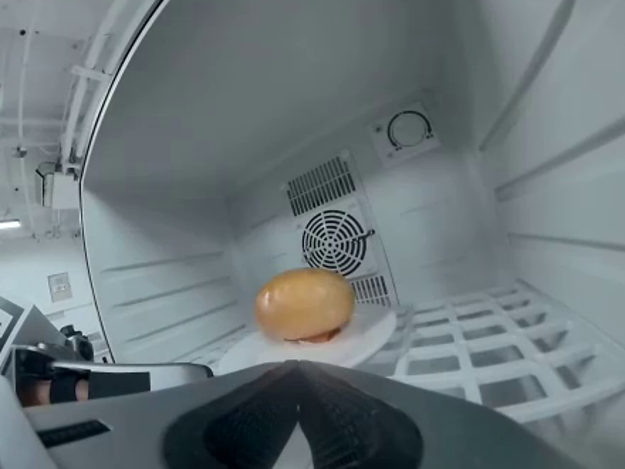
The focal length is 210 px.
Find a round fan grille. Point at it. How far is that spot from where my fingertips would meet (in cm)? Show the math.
Where the fingertips would meet: at (287, 354), depth ≈ 10.7 cm
Round fan grille: at (333, 242), depth ≈ 25.8 cm
Forward = object depth - fingertip depth = 25.8 - 10.7 = 15.1 cm
Right of the fingertips ≈ 4.6 cm
Down from the fingertips ≈ -6.7 cm
Straight-line distance = √(forward² + right² + down²) = √(15.1² + 4.6² + (-6.7)²) = 17.1 cm
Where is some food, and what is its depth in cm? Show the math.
Location: (304, 304)
Edge pixels: (256, 305), (354, 305)
Size in the image = 354 - 256 = 98 px
Actual size ≈ 8.2 cm
Distance = focal length · actual size / size in the image = 210 · 8.2 / 98 = 17.6 cm
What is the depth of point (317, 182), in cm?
26.1
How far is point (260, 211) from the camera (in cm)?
31.2
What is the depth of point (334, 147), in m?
0.244
